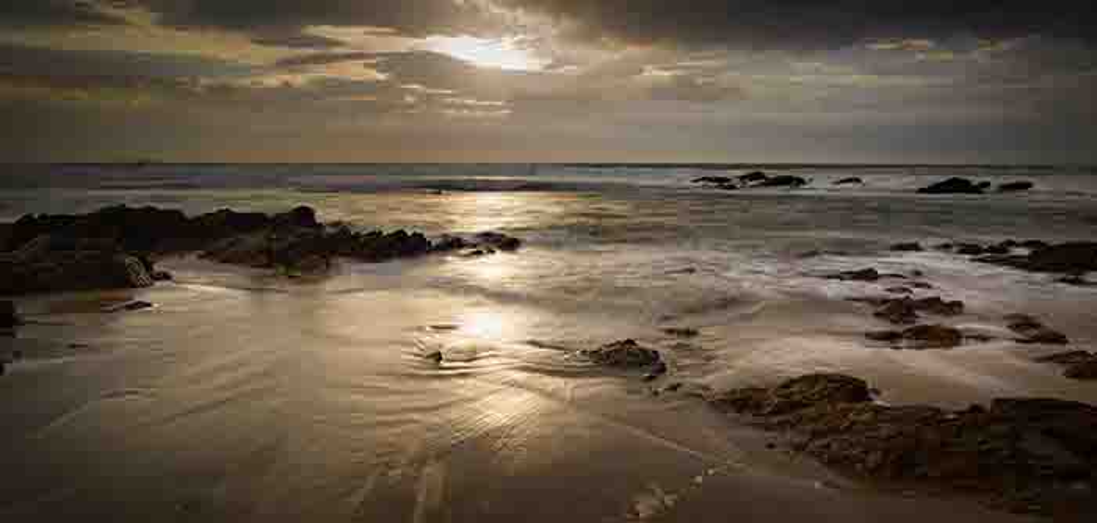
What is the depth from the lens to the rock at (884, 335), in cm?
584.6
